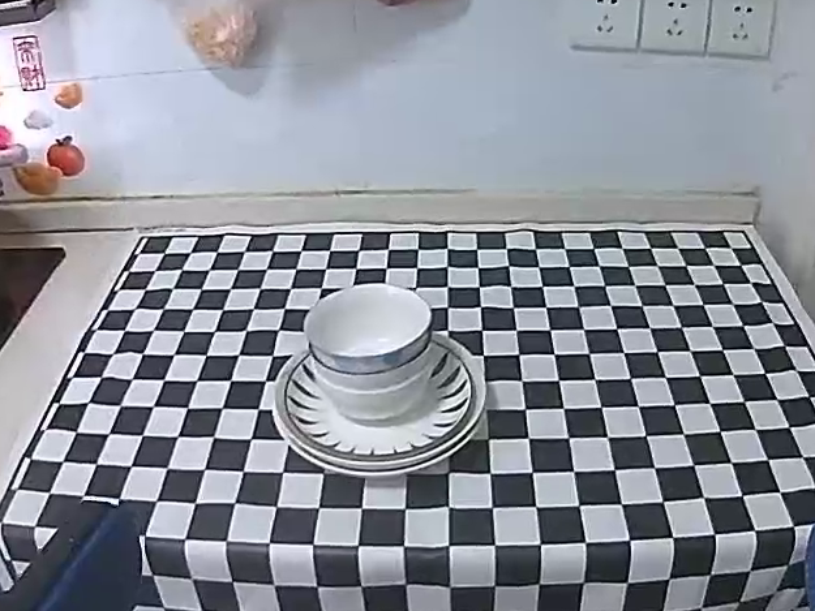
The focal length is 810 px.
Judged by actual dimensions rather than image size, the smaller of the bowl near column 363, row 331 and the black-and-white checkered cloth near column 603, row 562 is the bowl.
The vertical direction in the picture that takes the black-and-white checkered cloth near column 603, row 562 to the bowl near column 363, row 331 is up.
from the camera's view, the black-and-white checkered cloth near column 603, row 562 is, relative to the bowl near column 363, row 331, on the right.
